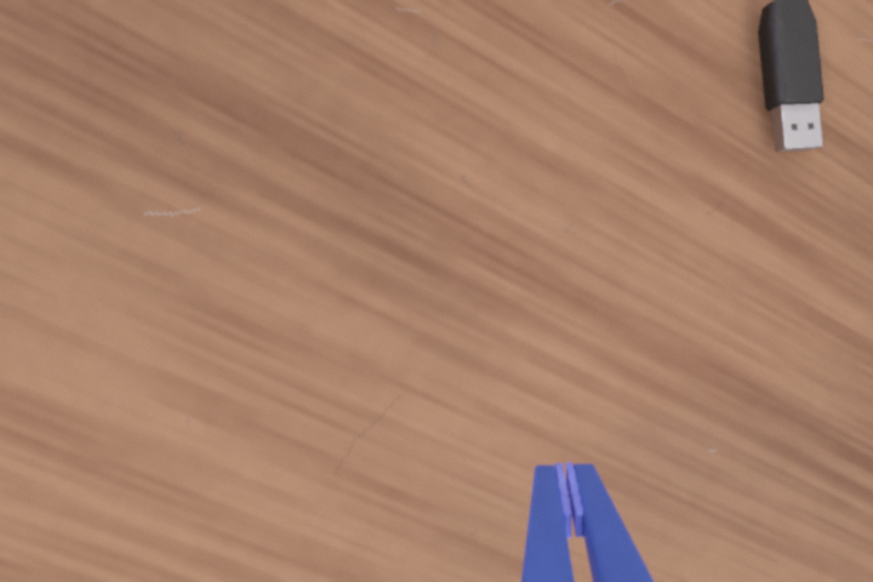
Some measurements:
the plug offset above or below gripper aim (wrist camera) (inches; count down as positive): -3
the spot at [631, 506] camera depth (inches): 6
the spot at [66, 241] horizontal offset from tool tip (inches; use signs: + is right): -4
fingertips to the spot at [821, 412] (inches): 4
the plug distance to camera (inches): 6
